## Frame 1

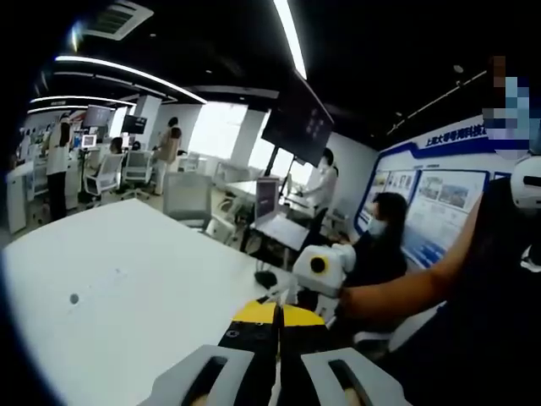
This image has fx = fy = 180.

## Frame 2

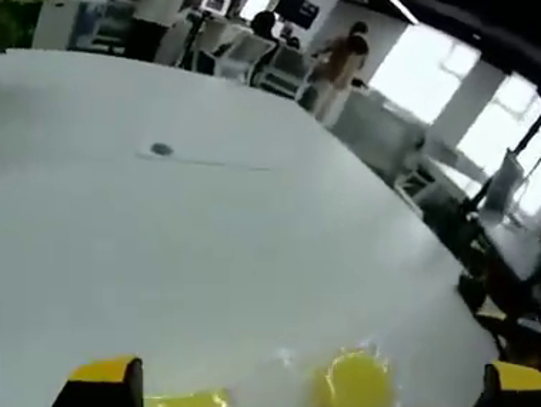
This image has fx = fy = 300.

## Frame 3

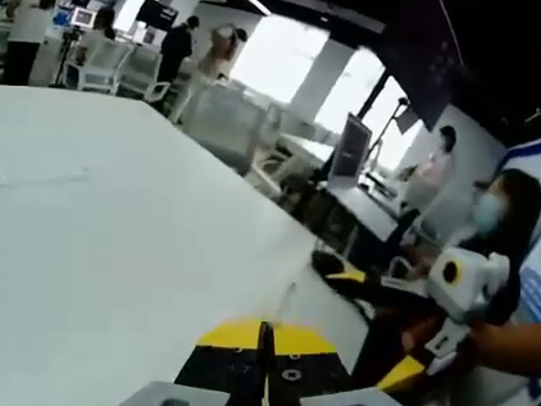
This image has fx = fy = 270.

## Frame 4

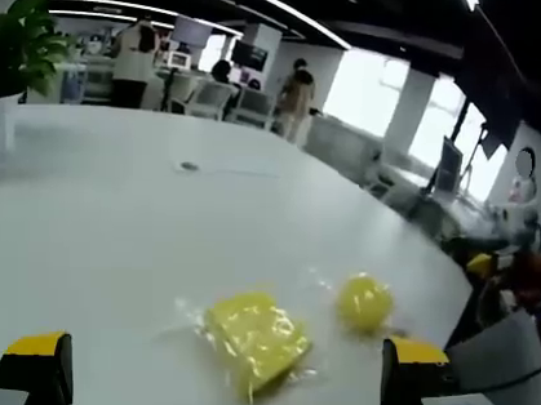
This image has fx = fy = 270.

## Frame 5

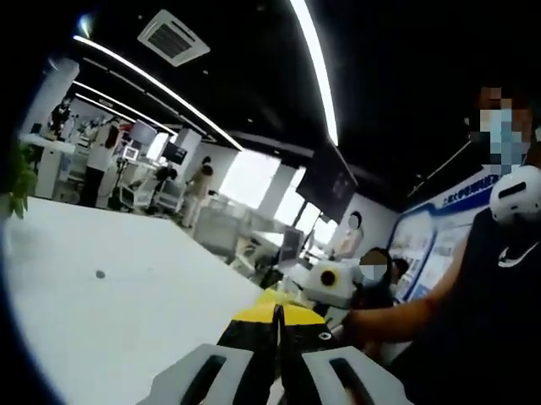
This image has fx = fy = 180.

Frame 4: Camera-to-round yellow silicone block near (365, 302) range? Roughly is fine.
Roughly 0.3m from the viewpoint.
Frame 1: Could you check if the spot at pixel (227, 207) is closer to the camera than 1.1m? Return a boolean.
False
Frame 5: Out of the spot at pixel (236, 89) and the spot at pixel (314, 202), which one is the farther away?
The spot at pixel (236, 89) is more distant.
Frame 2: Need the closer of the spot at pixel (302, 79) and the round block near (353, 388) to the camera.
I'd say the round block near (353, 388).
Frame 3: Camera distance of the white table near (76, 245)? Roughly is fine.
About 0.3m from the camera.
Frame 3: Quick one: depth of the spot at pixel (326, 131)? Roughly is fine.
Approximately 4.1m.
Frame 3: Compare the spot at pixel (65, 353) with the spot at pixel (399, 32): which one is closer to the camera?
The spot at pixel (65, 353) is the nearer one.
